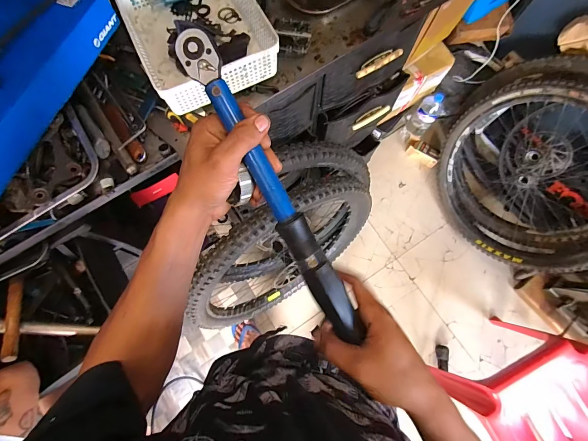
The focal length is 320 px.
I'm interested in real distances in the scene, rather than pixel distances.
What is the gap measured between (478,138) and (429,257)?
2.054 feet

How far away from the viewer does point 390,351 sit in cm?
32.3

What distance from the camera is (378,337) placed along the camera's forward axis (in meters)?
0.327

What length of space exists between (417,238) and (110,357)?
1338mm

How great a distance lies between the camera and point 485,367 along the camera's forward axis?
1.322m

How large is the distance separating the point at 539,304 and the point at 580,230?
0.377m

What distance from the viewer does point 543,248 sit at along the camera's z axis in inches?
48.73

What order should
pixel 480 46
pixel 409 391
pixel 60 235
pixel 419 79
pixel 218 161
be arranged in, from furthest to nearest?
pixel 480 46
pixel 419 79
pixel 60 235
pixel 409 391
pixel 218 161

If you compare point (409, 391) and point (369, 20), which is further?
point (369, 20)

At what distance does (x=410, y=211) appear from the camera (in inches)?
58.41

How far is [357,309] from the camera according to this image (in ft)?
1.176

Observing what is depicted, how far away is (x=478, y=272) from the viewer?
1415mm

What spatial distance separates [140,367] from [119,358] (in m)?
0.024

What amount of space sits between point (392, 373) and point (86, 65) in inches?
25.87

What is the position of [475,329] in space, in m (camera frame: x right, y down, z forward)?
(0.731, 0.436, 1.378)

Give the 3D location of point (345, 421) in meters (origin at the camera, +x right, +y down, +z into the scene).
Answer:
(0.049, 0.194, 0.332)

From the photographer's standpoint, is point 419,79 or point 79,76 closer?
point 79,76

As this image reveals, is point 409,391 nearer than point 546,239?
Yes

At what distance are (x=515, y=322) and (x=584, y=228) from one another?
1.474 feet

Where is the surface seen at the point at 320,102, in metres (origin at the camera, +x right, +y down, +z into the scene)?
(0.071, -0.323, 0.865)

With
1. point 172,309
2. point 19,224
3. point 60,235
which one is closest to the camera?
point 172,309

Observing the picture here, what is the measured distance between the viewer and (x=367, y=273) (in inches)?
55.30

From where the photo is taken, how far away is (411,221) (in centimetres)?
147.4
